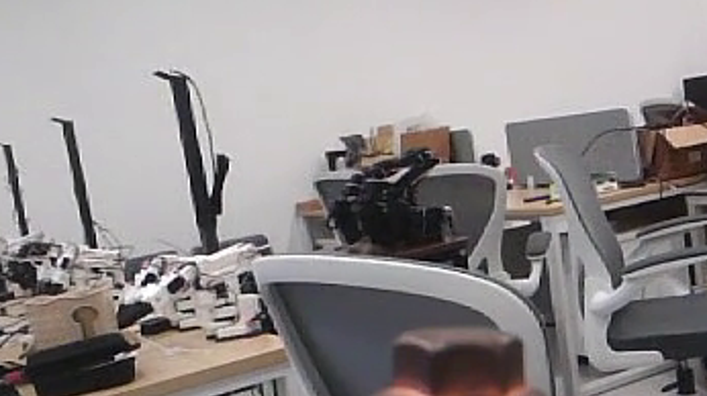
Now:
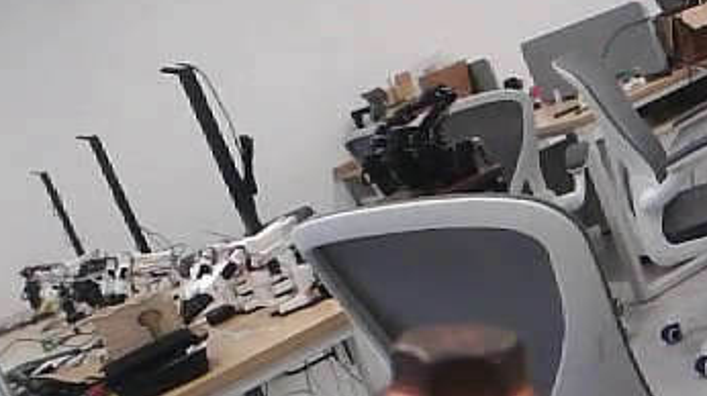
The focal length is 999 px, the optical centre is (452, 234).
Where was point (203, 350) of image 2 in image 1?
[132, 358]
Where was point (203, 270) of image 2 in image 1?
[149, 278]
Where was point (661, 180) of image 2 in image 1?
[615, 286]
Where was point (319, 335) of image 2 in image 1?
[252, 369]
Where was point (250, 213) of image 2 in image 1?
[209, 232]
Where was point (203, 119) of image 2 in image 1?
[184, 129]
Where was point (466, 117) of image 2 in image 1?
[441, 184]
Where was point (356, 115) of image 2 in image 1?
[331, 156]
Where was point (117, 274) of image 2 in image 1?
[58, 263]
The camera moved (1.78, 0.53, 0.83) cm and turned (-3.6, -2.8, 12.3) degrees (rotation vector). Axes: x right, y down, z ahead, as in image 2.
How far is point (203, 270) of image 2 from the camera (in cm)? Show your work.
Match in image 1: (149, 278)
Lens distortion: small
With the camera's turn undone = (149, 278) rotated by (3.6, 2.8, -12.3) degrees = (211, 273)
Disparity in x = 211 − 203 = 8 px, too small to triangulate
Depth ≈ 210.2 cm
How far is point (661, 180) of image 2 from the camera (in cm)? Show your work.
Match in image 1: (615, 286)
Lens distortion: small
With the camera's turn undone = (615, 286) rotated by (3.6, 2.8, -12.3) degrees = (666, 182)
Disparity in x = 666 − 661 = 5 px, too small to triangulate
Depth ≈ 276.9 cm
